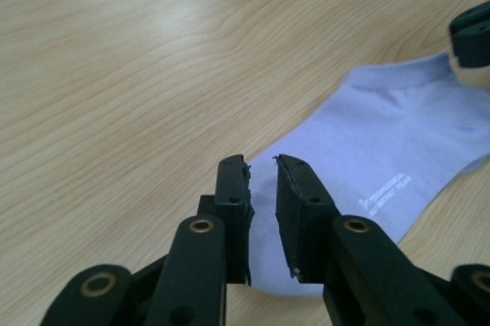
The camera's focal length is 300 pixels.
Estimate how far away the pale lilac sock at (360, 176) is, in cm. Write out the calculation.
True size ≈ 8.6 cm
Edges: (307, 117), (408, 229)
Apparent size = √((408 − 307)² + (229 − 117)²) = 151 px
Distance = focal length × true size / apparent size = 300 × 8.6 / 151 = 17.1 cm
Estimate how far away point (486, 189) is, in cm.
17.2
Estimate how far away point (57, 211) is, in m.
0.156
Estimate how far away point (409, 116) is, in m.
0.190
